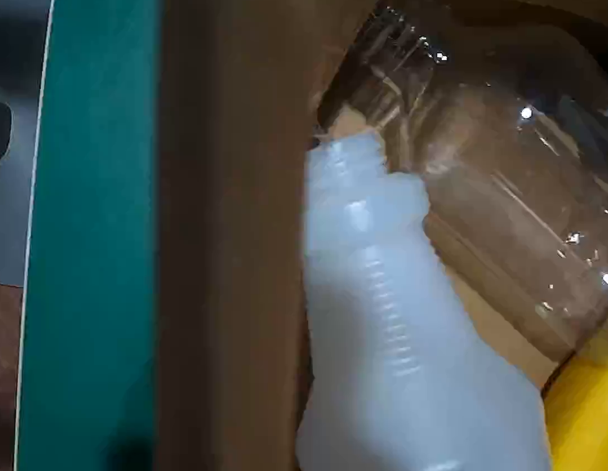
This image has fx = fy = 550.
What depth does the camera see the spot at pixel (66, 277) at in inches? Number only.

8.9

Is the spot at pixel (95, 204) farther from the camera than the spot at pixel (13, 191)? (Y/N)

N.

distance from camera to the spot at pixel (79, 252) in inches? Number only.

8.9

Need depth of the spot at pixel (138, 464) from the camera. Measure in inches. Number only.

9.0

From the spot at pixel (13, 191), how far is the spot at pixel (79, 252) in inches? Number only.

31.0

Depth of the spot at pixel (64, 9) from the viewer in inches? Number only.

8.8

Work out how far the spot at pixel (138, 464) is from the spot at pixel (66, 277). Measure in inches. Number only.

3.7

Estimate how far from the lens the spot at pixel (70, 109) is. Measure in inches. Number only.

8.8

